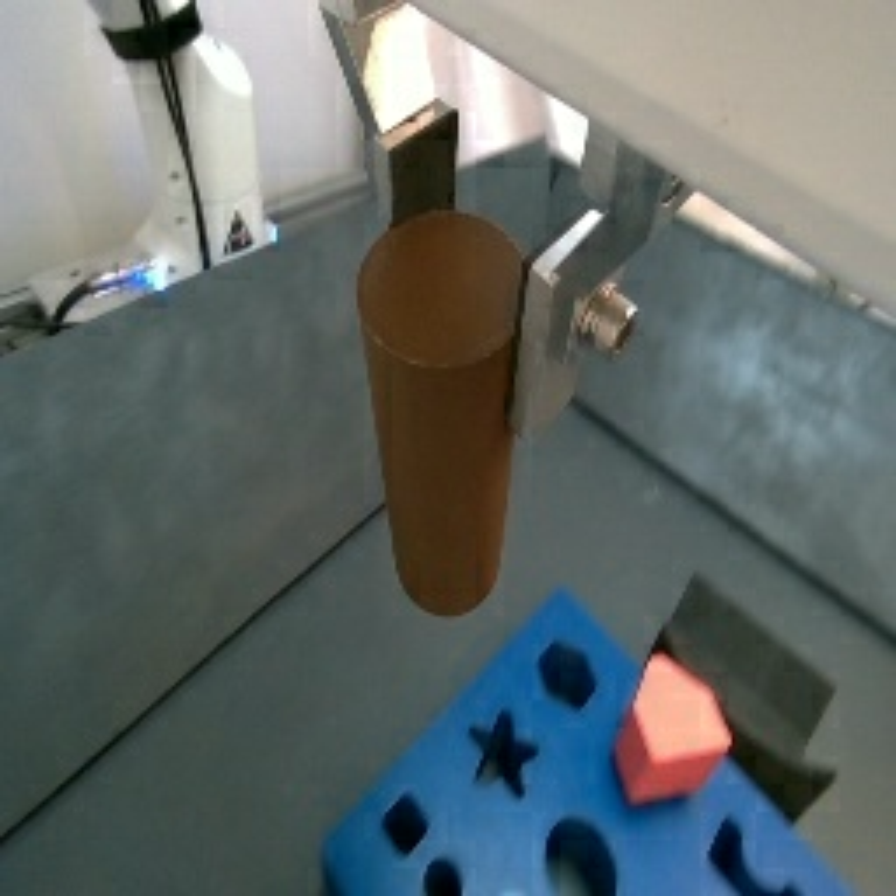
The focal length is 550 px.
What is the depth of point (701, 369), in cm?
60.7
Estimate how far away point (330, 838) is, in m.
0.315
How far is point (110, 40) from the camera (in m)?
0.455
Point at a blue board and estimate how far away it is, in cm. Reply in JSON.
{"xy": [540, 729], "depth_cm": 36.6}
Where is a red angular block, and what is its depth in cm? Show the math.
Pixel: (673, 736)
Edge pixels: (628, 721), (723, 759)
Size in the image = sqrt((723 - 628)^2 + (759 - 721)^2) = 102 px
Physical size ≈ 5.7 cm
Distance from the camera = focal length * physical size / size in the image = 550 * 5.7 / 102 = 30.7 cm
